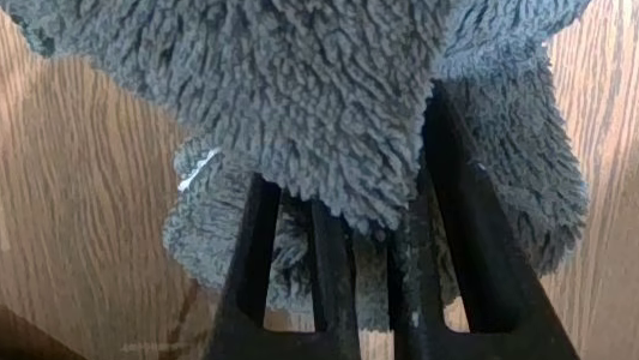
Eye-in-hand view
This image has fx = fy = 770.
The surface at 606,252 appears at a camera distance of 21.1 inches.
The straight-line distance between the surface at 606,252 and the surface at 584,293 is 1.4 inches.
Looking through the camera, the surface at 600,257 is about 21.1 inches away.
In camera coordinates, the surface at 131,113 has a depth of 18.8 inches.
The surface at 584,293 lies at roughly 21.7 inches from the camera.
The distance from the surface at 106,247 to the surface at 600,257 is 13.2 inches.
